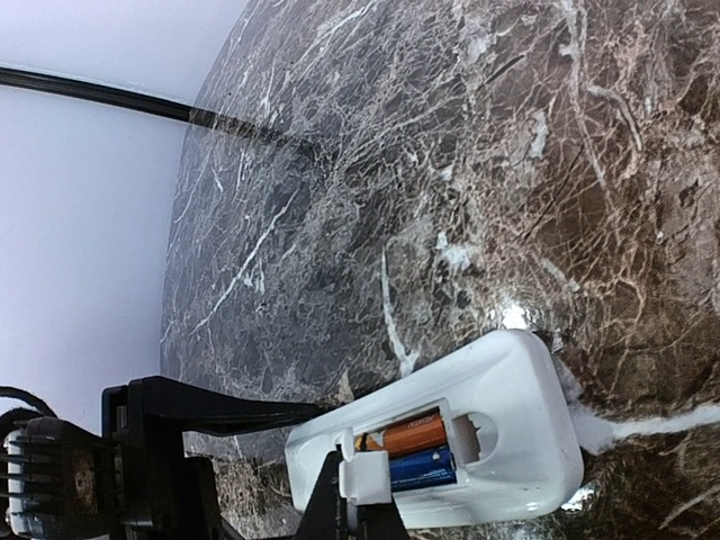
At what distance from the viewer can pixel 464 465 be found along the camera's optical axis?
0.086 m

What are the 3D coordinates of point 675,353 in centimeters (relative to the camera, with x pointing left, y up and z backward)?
(-7.4, -1.9, -6.4)

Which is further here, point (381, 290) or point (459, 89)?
point (381, 290)

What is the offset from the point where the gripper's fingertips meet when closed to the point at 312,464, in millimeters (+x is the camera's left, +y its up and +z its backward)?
(15, -25, -47)

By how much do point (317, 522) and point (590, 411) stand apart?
0.070m

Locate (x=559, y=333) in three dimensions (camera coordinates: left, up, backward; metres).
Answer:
(-0.056, -0.017, -0.091)

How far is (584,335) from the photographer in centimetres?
8.5

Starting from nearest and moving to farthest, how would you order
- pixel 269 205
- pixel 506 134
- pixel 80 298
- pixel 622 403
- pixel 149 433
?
pixel 622 403, pixel 506 134, pixel 149 433, pixel 269 205, pixel 80 298

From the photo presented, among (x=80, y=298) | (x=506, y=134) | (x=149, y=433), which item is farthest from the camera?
(x=80, y=298)

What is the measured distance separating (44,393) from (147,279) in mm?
304

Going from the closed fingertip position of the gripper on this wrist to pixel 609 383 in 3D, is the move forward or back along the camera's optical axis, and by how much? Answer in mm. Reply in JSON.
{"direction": "back", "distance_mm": 17}

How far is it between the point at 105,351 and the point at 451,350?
695mm

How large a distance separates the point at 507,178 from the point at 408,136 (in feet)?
0.180

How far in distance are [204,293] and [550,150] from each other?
1.201 ft

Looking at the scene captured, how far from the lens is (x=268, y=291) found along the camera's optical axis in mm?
247

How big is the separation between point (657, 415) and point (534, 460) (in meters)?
0.032

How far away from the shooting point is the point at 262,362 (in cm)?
24.0

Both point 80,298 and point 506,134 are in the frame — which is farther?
point 80,298

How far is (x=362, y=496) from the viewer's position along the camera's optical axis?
7.0cm

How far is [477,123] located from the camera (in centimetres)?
12.2

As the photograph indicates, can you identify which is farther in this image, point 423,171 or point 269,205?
point 269,205

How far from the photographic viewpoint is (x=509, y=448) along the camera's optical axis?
77mm

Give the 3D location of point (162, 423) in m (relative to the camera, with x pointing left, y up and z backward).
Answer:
(0.083, -0.068, -0.149)

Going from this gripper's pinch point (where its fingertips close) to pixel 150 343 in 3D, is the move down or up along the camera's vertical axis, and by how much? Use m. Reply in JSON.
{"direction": "down", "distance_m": 0.085}

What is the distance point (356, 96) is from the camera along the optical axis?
191 millimetres

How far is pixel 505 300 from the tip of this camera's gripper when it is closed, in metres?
0.064

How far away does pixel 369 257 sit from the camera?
0.163m
